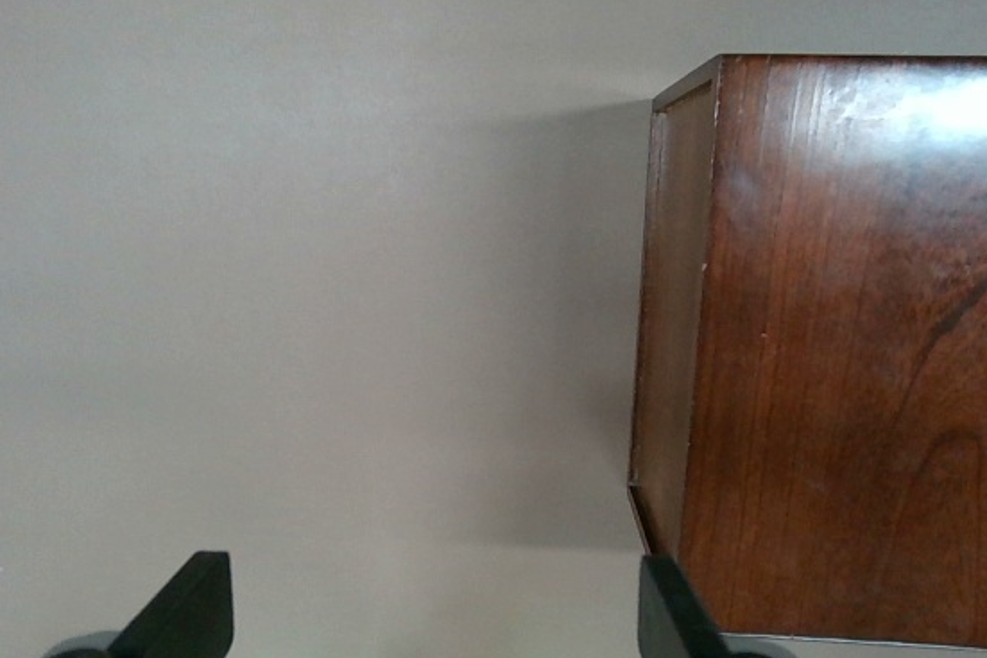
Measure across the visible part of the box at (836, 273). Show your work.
Physical span ≈ 33.9 cm
Edges: (836, 58), (836, 637)
Apparent span = 637 - 58 = 579 px
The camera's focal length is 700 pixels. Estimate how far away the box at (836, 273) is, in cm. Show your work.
Depth = focal length × physical span / apparent span = 700 × 33.9 / 579 = 41.0 cm
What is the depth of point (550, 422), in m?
0.633
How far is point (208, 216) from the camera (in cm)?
61.9
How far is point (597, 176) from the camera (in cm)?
58.6
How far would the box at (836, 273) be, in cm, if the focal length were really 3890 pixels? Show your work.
Depth = focal length × physical span / apparent span = 3890 × 33.9 / 579 = 227.8 cm
